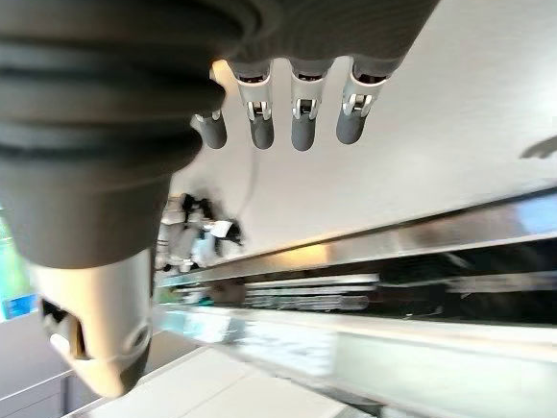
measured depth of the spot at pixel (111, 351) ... 76 millimetres
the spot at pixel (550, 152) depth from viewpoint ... 115 millimetres
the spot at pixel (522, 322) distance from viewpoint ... 96 millimetres
